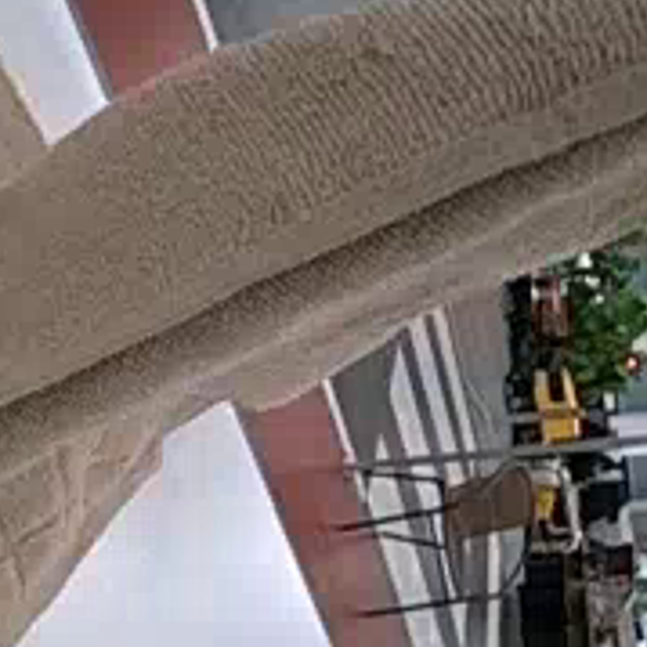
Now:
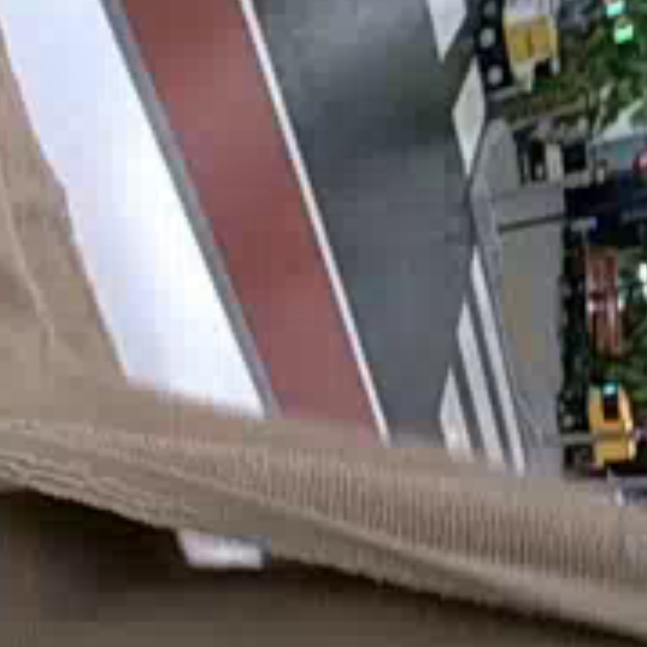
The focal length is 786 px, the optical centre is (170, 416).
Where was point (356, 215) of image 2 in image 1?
hidden
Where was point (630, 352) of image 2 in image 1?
[574, 335]
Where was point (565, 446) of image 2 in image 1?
[513, 425]
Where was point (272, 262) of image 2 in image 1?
hidden
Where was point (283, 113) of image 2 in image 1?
hidden
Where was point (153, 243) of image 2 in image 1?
[22, 19]
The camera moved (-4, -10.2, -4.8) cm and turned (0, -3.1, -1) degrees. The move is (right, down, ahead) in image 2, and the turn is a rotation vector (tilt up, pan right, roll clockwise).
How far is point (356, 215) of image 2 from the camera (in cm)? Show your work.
Match in image 1: hidden, so can't triangulate
Depth ≈ 355.7 cm
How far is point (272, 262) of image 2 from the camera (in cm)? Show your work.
Match in image 1: hidden, so can't triangulate
Depth ≈ 267.4 cm
